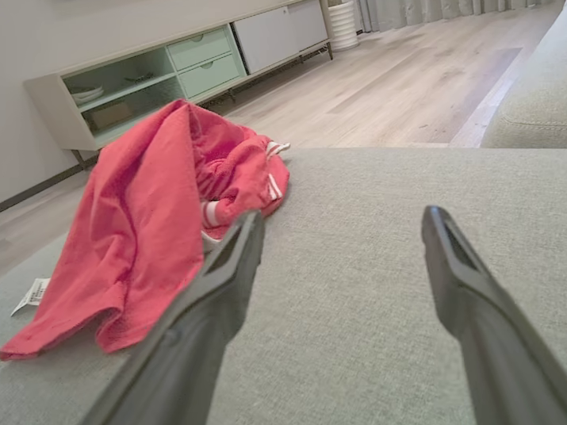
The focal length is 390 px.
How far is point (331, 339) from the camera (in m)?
0.22
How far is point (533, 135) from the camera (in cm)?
51.9
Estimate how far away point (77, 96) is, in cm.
181.0
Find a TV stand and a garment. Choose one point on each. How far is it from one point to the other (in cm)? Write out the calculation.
TV stand: pixel (178, 70), depth ≈ 204.7 cm
Garment: pixel (155, 222), depth ≈ 30.2 cm
Gap across the image ≈ 95.6 cm
Depth gap = 204.7 - 30.2 = 174.5 cm
Distance = √(gap across the image² + depth gap²) = √(95.6² + 174.5²) = 199.0 cm
